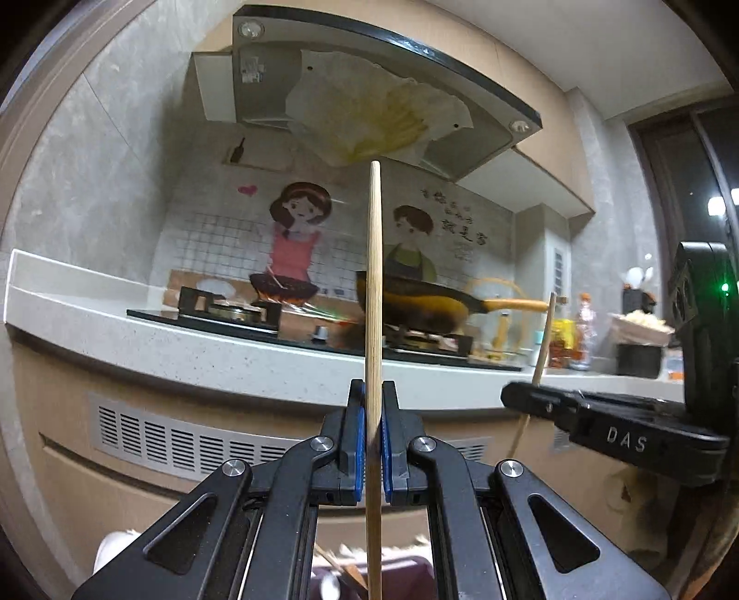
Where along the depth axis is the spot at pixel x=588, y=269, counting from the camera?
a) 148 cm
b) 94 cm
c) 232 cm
b)
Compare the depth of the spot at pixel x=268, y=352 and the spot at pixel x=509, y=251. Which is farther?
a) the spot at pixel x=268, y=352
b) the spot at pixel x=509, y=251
b)
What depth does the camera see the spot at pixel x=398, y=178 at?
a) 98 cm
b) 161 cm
a)
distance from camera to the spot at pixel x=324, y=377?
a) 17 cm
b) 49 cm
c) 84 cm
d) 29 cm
d)
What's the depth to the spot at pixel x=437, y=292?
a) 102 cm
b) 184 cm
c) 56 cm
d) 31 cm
c)
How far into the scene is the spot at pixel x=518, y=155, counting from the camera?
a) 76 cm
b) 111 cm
a)
